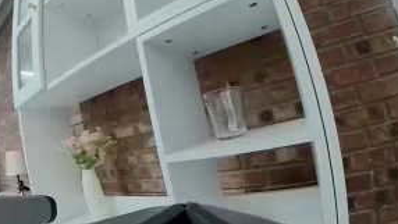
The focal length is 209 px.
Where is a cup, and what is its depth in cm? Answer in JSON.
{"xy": [226, 113], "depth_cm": 39.6}
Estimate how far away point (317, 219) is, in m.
0.442
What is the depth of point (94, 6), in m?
0.755
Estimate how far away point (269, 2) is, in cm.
35.1
